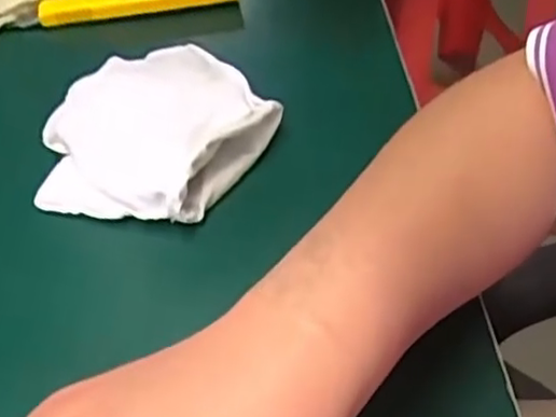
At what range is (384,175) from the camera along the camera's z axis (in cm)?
27.6

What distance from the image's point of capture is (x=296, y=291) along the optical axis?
212mm

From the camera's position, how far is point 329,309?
0.676 feet

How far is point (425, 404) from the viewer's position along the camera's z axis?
26.6 centimetres

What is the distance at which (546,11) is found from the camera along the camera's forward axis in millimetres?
1396

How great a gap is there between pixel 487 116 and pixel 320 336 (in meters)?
0.143

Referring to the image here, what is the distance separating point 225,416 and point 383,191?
0.384 ft

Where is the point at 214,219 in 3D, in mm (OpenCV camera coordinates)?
(-29, 6, 343)

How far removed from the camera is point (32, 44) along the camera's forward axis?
45.4 centimetres

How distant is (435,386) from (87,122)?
0.213 meters

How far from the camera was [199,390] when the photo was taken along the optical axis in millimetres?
186

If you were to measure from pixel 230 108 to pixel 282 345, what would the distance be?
188 millimetres

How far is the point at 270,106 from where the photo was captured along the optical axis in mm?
362

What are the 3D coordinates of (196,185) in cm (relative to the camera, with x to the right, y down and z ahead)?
(-3.6, -0.9, 34.0)

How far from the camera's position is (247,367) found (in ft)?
0.625

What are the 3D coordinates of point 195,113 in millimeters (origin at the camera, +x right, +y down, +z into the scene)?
(-38, -44, 362)

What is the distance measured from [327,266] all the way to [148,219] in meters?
0.141
